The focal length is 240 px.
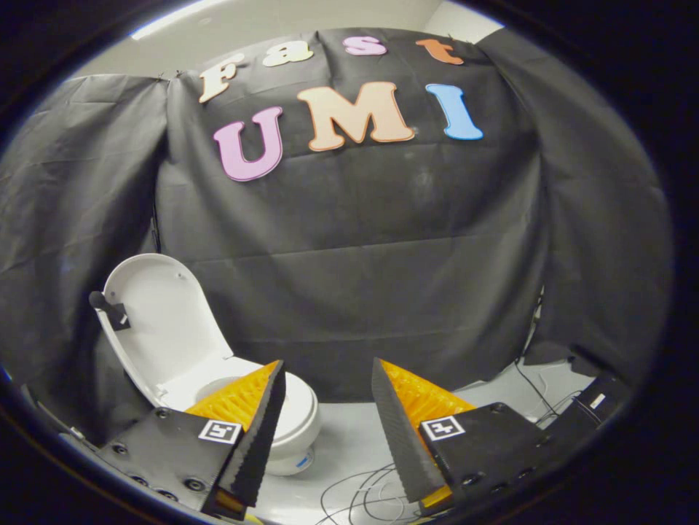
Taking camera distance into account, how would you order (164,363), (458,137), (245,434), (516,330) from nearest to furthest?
(245,434) < (164,363) < (458,137) < (516,330)

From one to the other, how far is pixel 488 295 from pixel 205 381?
0.966 m

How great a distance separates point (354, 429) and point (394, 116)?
1211 millimetres

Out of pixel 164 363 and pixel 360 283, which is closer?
pixel 164 363

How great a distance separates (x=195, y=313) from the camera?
585 millimetres

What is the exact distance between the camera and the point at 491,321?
2.505 feet

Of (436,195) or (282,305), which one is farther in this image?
(282,305)

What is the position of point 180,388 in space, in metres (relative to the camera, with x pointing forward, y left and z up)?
(0.422, 0.437, -0.377)

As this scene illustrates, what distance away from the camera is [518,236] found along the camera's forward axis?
0.717m

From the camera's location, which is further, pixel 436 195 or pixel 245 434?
pixel 436 195

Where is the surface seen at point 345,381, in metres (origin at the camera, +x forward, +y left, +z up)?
(0.865, 0.008, -0.559)

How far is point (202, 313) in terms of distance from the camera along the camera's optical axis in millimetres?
598

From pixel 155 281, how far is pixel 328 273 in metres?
0.549

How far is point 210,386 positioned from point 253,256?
526 mm

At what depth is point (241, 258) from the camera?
809 mm

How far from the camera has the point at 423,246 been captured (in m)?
0.761

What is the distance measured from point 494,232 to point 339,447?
38.66 inches

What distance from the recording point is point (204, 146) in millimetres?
717

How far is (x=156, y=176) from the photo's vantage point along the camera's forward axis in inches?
28.17

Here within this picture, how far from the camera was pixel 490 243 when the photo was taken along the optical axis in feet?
2.435

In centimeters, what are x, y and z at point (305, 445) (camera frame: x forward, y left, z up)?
(35.1, 8.3, -44.3)

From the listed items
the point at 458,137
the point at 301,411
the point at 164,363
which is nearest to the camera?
the point at 301,411

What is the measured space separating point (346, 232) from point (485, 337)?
694 millimetres
